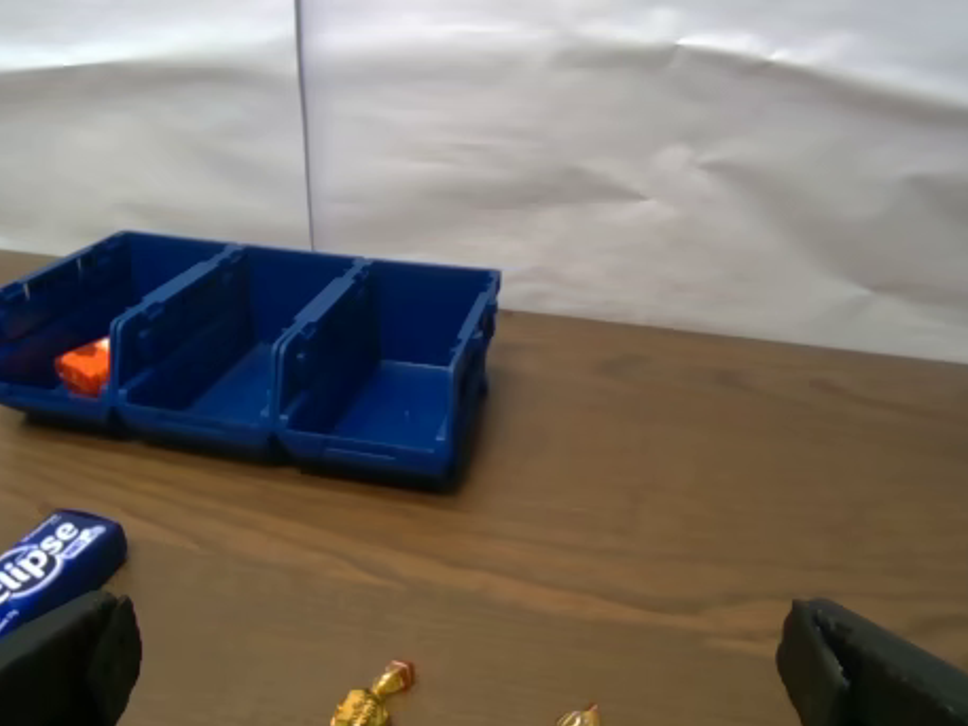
1. How far should the hand move laterally to line up with the blue pack? Answer in cm. Tell me briefly.
About 18.8 cm to the left.
2. how much distance between gripper fingers and the blue tray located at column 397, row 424
Answer in cm. Tell me briefly.
That's about 34.4 cm.
